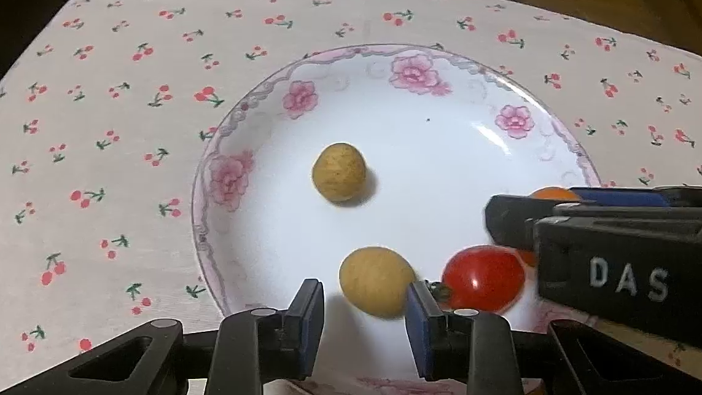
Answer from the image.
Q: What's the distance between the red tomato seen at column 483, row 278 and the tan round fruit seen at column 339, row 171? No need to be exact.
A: about 8 cm
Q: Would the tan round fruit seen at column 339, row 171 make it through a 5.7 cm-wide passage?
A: yep
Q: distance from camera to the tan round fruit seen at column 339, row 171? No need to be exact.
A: about 20 cm
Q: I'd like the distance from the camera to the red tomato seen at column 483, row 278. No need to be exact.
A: about 17 cm
